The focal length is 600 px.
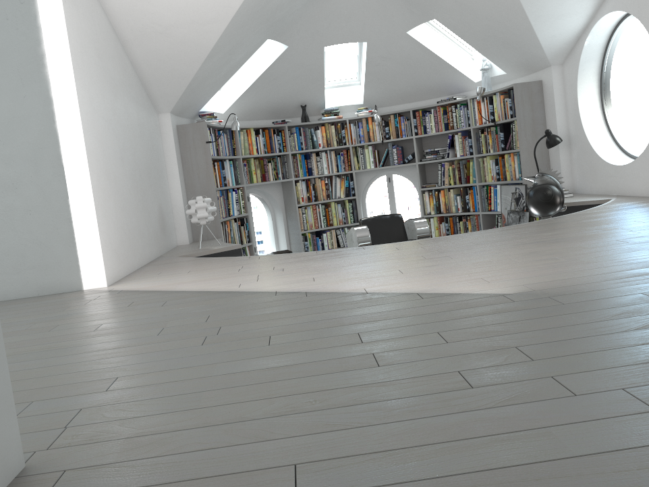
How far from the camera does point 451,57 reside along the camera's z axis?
783 cm

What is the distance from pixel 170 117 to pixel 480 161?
13.3 ft

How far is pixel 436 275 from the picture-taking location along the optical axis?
3.01 meters

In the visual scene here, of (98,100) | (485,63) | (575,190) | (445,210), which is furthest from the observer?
(445,210)

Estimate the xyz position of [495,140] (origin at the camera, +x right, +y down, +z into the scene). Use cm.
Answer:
(221, -134, 772)

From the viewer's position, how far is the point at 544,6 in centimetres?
570

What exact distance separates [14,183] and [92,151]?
544 mm

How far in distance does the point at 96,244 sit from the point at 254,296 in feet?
5.22

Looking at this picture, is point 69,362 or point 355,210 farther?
point 355,210

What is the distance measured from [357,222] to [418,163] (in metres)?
1.24

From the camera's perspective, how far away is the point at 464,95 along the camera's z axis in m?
8.35

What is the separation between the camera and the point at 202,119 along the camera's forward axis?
735 cm

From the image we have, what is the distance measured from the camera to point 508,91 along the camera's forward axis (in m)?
7.23

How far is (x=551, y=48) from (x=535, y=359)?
5.67m

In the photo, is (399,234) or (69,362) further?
(399,234)

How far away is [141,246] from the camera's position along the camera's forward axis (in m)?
5.16

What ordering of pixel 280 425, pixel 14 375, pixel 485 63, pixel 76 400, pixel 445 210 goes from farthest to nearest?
pixel 445 210
pixel 485 63
pixel 14 375
pixel 76 400
pixel 280 425

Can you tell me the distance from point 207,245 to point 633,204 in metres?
4.05

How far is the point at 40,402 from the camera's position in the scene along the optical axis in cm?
182

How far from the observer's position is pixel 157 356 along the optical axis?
217 centimetres

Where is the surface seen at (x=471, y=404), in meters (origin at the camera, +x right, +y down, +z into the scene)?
(0.34, 0.37, 1.41)

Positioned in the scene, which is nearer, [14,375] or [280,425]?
[280,425]

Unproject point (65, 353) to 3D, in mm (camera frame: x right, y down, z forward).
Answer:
(-1030, 437, 2388)
